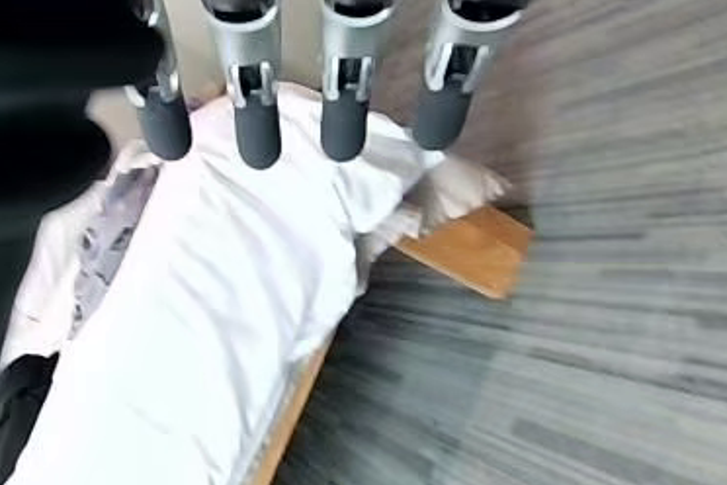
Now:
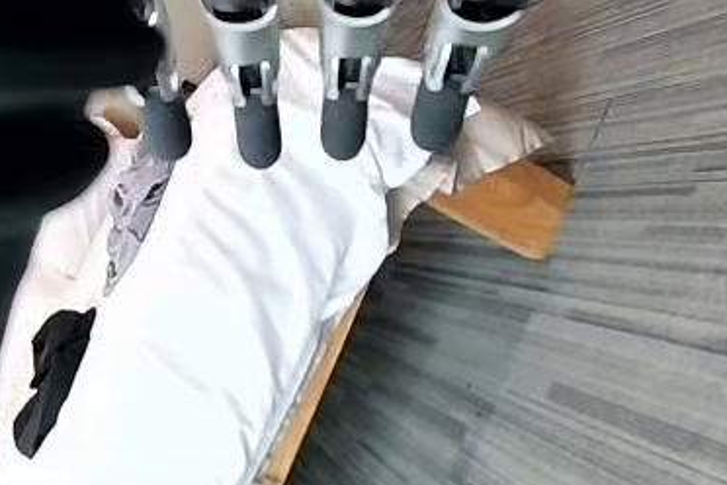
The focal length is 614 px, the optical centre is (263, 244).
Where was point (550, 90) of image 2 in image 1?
[509, 141]
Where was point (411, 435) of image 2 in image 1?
[380, 472]
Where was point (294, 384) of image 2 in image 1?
[262, 425]
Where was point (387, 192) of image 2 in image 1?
[356, 237]
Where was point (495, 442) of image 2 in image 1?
[462, 478]
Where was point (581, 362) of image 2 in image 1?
[544, 398]
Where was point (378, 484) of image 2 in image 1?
out of view
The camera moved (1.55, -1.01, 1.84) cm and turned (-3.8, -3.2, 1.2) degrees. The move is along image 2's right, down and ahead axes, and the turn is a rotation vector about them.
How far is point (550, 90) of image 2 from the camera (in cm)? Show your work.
Match in image 1: (509, 141)
Lens distortion: small
With the camera's turn undone = (509, 141) rotated by (3.8, 3.2, -1.2) degrees = (551, 90)
Disparity in x = 551 - 550 = 1 px, too small to triangulate
Depth by eye ≈ 111.7 cm
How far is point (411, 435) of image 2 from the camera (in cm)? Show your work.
Match in image 1: (380, 472)
Lens distortion: small
With the camera's turn undone = (380, 472) rotated by (3.8, 3.2, -1.2) degrees = (417, 426)
Disparity in y = 426 - 435 = -9 px, too small to triangulate
Depth by eye ≈ 106.2 cm
